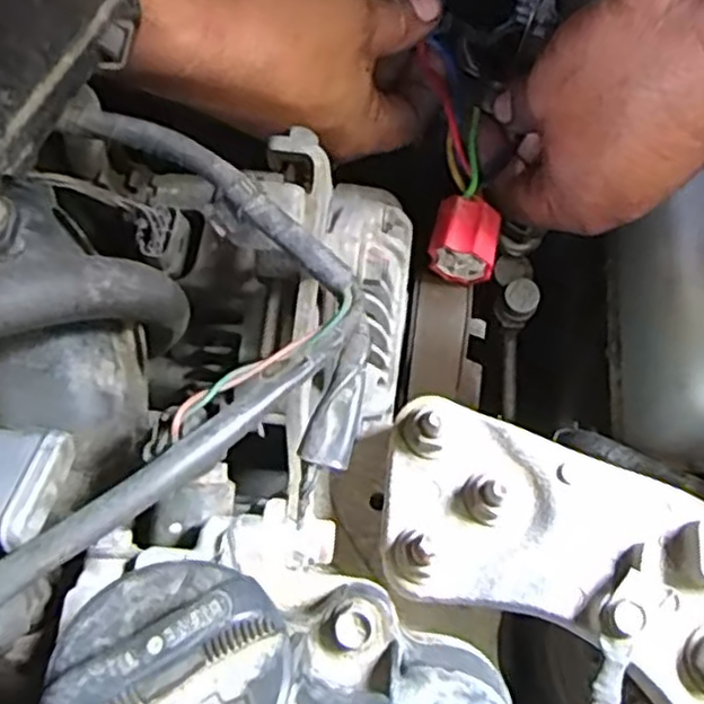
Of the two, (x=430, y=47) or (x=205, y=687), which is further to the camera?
(x=430, y=47)

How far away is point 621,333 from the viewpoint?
15.39 inches

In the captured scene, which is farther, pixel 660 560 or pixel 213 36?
pixel 213 36

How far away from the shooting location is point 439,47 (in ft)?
1.254

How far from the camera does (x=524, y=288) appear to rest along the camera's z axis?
398 mm

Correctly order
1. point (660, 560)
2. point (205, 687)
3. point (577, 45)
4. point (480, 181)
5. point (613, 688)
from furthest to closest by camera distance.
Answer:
point (480, 181)
point (577, 45)
point (660, 560)
point (613, 688)
point (205, 687)

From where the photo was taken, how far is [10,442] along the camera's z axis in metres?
0.212

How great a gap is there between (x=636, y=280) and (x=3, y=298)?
29.1cm

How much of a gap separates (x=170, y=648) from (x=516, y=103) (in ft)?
0.946

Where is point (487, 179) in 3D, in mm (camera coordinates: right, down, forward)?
(63, -79, 361)

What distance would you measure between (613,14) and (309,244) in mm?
140

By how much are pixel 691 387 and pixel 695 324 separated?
2.9cm

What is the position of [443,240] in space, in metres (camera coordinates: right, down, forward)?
(0.039, -0.047, 0.334)

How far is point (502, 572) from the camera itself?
25.5 centimetres

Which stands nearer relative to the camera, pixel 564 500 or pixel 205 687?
pixel 205 687

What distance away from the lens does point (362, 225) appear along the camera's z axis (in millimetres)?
320

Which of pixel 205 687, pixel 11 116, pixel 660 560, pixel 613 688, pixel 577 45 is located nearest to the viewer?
pixel 205 687

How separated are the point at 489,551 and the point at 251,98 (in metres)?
0.193

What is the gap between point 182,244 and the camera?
0.330m

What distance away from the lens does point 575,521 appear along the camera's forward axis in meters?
0.256

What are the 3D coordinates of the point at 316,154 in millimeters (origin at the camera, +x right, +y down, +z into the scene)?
(-12, -71, 283)

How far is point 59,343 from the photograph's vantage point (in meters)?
0.231

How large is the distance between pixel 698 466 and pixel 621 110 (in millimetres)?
187
